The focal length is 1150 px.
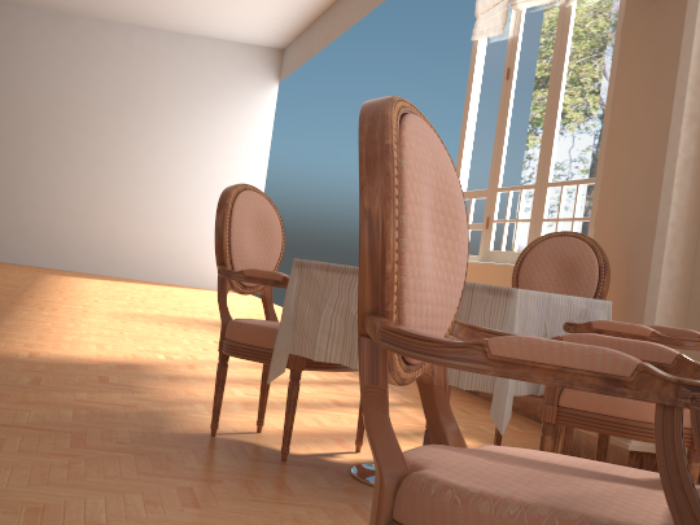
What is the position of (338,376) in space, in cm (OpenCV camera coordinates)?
(-7, 70, 702)

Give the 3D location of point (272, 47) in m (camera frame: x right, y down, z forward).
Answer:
(-1.25, -3.47, 18.48)

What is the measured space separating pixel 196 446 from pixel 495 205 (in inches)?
163

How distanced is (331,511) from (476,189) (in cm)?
512

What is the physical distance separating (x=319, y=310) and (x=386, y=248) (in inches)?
83.7

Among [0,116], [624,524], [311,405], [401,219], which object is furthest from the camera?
[0,116]

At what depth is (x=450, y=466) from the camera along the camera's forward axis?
5.05ft

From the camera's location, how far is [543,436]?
3352 millimetres

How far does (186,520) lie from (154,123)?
1580 centimetres

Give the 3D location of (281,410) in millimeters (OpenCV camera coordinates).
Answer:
(-304, 657, 5105)

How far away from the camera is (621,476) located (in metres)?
1.67

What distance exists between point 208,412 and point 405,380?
10.3 ft

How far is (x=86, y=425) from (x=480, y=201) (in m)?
4.49

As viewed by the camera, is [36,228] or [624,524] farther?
[36,228]

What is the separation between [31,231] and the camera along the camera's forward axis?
1774 cm

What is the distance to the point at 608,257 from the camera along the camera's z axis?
4.76 metres

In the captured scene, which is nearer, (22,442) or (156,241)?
(22,442)

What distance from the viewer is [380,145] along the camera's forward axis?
1.52 meters

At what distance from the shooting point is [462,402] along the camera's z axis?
21.4ft

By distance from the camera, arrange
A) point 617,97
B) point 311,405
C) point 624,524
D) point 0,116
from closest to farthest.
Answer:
point 624,524 → point 617,97 → point 311,405 → point 0,116

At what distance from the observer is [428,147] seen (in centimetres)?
166

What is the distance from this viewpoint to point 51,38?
58.2ft

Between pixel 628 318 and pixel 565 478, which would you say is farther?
pixel 628 318
